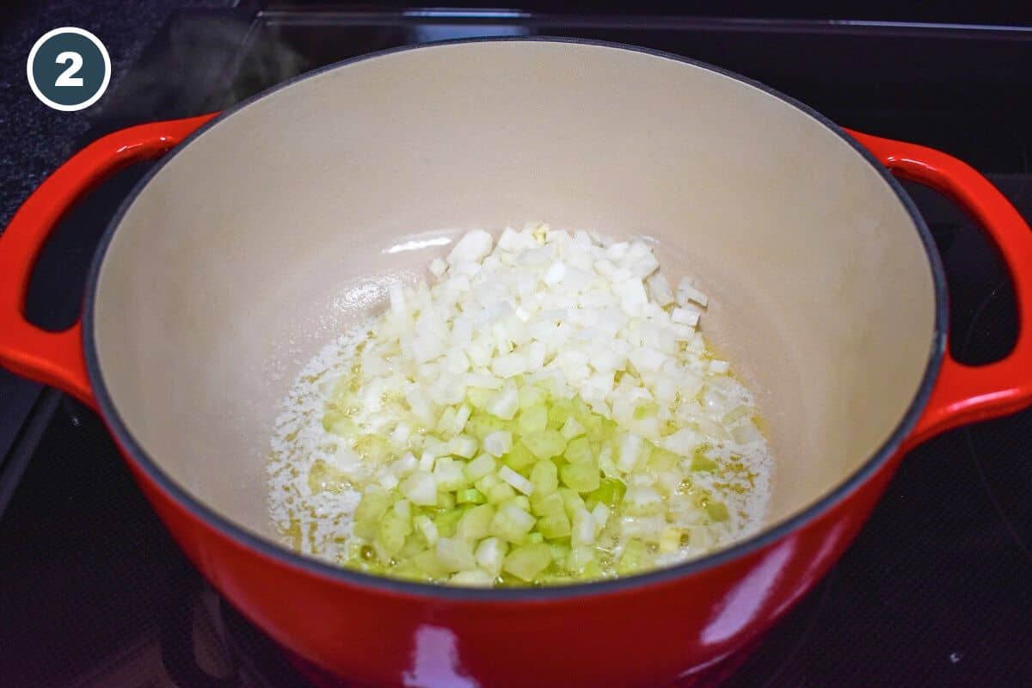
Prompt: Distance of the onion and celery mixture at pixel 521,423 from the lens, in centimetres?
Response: Roughly 48.2 cm

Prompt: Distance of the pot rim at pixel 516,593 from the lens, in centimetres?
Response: Roughly 34.0 cm

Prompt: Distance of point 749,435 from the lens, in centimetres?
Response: Roughly 49.3 cm

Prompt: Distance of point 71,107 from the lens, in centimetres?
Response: Roughly 64.5 cm

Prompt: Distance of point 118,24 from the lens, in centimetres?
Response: Roughly 68.6 cm

